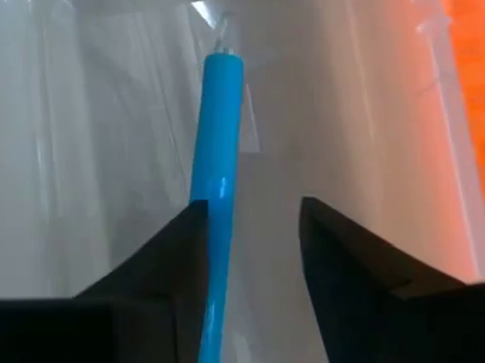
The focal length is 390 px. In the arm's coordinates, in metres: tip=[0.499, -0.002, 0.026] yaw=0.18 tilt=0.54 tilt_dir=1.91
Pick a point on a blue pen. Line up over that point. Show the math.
Blue pen: pixel (219, 124)
Going straight down, the gripper lands at: (252, 213)
Error right in the image ≈ -0.009 m
Error up in the image ≈ 0.026 m
Image right, in the arm's axes = (cos(yaw), sin(yaw)) = (cos(0.18), sin(0.18)) = (0.984, 0.179)
Image up, in the arm's axes = (-sin(yaw), cos(yaw)) = (-0.179, 0.984)
Move = error right · image right + error up · image up = -0.009 · (0.984, 0.179) + 0.026 · (-0.179, 0.984) = (-0.014, 0.024) m
Target = tip + move = (0.499, -0.002) + (-0.014, 0.024) = (0.485, 0.022) m
Distance to move = √((-0.014)² + 0.024²) = 0.028 m
Lined up before the move (within 0.02 m)? 0.028 ≥ 0.02, so no
